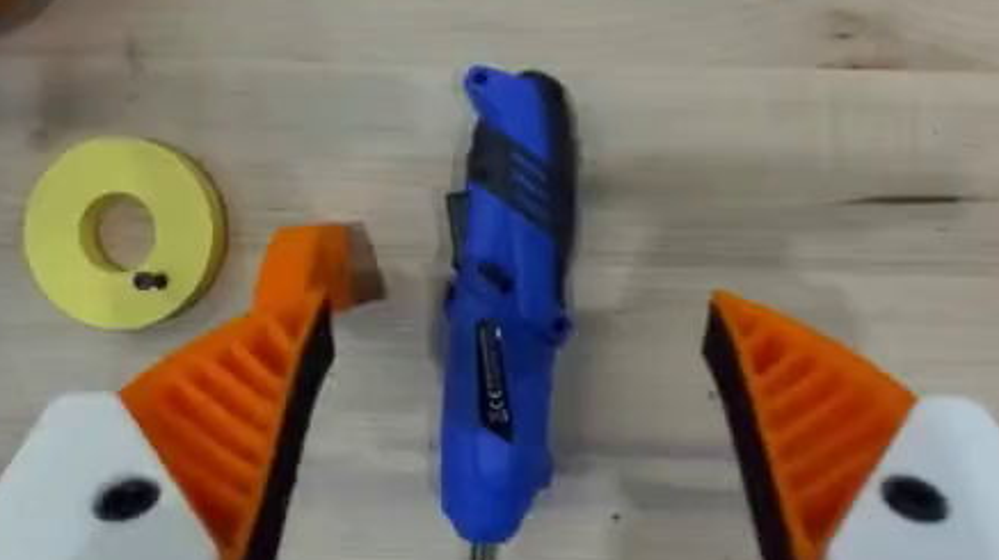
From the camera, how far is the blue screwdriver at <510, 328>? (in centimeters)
34.7 cm
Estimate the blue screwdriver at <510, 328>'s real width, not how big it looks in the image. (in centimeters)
5.3 cm
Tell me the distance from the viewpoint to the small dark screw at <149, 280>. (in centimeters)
36.9 cm
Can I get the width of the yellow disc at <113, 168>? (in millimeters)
91 mm
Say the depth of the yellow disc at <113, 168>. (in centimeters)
37.9 cm
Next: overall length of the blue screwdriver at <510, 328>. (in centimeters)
19.9 cm
